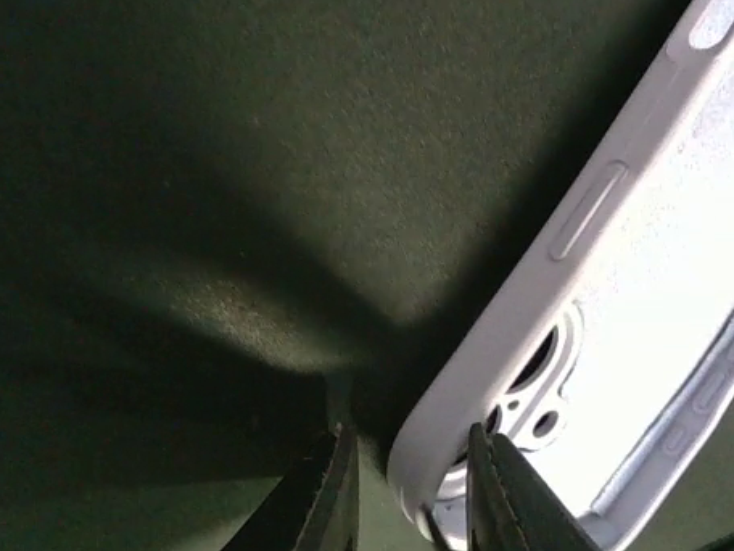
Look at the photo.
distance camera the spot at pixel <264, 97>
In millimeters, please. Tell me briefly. In this image, the depth of the spot at pixel <264, 97> is roughly 73 millimeters.
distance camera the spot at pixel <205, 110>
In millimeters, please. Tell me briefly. In this image, the depth of the spot at pixel <205, 110> is roughly 70 millimeters.
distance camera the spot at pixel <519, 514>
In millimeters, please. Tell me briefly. In this image, the depth of the spot at pixel <519, 514> is roughly 66 millimeters.
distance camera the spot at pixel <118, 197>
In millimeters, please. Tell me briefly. In this image, the depth of the spot at pixel <118, 197> is roughly 70 millimeters.
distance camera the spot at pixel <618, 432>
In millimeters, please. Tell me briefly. In this image, the depth of the spot at pixel <618, 432> is roughly 134 millimeters.
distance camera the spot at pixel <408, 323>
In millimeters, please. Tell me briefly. In this image, the depth of the spot at pixel <408, 323> is roughly 97 millimeters.
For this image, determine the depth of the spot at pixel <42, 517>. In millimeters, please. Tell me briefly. Seen from the camera, the spot at pixel <42, 517> lies at a depth of 80 millimeters.
